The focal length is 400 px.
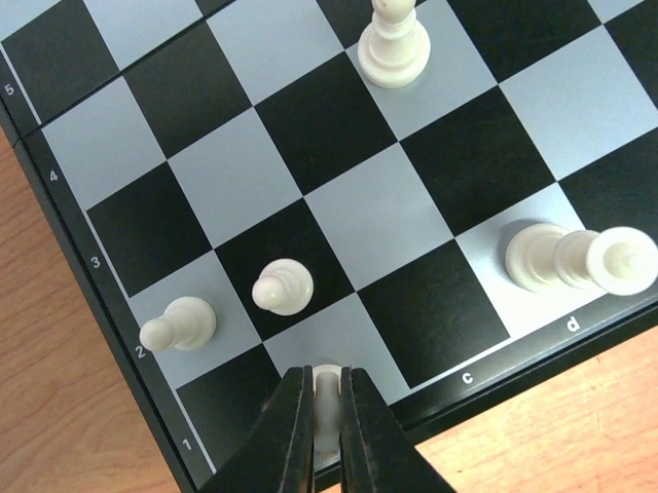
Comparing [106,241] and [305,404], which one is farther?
[106,241]

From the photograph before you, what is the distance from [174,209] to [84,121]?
4.2 cm

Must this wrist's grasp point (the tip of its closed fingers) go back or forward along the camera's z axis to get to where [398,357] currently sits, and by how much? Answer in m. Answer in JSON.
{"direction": "forward", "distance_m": 0.019}

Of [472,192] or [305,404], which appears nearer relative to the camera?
[305,404]

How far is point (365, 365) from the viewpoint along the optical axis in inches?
4.52

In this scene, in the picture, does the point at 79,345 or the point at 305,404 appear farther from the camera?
the point at 79,345

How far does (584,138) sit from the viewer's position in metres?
0.109

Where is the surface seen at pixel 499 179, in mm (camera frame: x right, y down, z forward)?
(48, -19, 111)

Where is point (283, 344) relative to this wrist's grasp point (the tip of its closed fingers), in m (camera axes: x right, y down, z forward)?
(-0.013, -0.006, 0.023)

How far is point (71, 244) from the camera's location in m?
0.126

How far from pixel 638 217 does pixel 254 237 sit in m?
0.106

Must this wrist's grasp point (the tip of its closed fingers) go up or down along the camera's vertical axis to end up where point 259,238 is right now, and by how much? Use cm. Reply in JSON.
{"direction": "up", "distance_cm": 3.7}

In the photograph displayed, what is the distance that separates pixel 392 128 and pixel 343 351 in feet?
0.215

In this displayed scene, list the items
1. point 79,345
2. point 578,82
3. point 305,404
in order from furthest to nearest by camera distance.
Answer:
point 79,345 → point 578,82 → point 305,404

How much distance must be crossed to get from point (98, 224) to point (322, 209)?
7.2cm

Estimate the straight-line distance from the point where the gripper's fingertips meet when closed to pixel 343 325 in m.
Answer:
0.024

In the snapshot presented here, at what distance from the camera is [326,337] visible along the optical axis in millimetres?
116

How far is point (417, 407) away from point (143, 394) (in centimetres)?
8.3

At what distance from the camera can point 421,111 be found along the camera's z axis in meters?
0.114

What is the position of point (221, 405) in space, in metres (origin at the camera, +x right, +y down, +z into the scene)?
(-0.031, 0.047, 0.120)

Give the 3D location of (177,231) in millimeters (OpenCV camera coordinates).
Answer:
(-45, -5, 123)

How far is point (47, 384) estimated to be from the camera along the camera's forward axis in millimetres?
145

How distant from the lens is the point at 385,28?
94 millimetres

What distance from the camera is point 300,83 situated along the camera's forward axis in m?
0.118

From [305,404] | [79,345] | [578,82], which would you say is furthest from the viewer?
[79,345]

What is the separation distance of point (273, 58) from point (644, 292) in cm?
12.3

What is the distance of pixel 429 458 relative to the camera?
12.8cm
